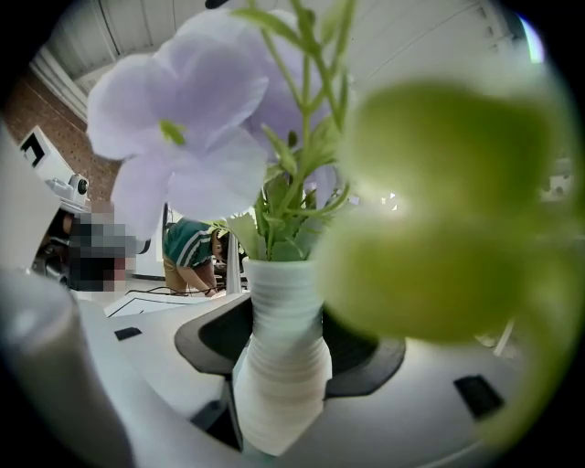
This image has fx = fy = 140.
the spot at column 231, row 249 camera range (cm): 35.7
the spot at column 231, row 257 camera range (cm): 35.6
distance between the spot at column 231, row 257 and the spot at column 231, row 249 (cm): 2.0
